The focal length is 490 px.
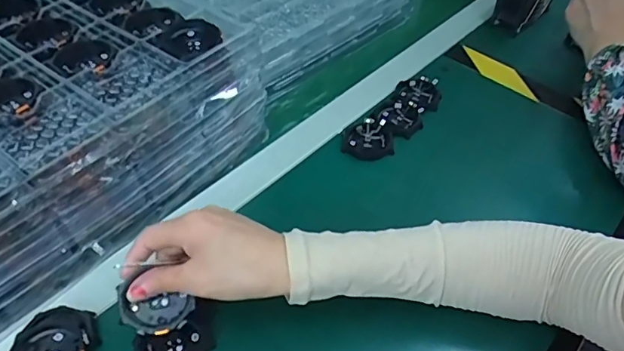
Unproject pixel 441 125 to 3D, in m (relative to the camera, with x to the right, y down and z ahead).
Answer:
(0.146, -0.056, 0.545)

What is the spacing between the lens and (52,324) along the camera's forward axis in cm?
37.4

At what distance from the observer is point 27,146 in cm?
37.0

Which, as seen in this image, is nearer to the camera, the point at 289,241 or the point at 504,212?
the point at 289,241

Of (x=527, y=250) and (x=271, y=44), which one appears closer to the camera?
(x=527, y=250)

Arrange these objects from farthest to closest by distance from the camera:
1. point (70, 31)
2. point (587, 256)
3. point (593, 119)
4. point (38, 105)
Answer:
point (593, 119) > point (70, 31) > point (38, 105) > point (587, 256)

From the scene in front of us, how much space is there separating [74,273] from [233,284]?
16.2 centimetres

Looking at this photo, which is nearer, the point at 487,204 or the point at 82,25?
the point at 82,25

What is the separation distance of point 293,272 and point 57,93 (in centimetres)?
23.9

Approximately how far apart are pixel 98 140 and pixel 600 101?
1.587ft

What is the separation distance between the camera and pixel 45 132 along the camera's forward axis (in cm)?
38.1

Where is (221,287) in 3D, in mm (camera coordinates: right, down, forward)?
(-60, 76, 332)

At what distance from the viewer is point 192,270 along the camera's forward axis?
0.335 metres

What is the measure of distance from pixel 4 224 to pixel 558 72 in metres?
0.649

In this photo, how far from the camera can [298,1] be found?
2.051 feet

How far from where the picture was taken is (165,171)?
0.448 m

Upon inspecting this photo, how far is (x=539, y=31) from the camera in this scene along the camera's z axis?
677mm

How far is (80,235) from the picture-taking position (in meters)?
0.401

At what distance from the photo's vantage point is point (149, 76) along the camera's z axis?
0.423m

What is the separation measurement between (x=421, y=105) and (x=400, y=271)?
0.894 feet

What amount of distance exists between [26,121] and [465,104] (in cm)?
43.1

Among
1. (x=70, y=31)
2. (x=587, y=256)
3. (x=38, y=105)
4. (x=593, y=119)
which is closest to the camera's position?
(x=587, y=256)

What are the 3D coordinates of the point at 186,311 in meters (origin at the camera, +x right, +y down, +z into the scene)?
(-0.090, 0.099, 0.358)
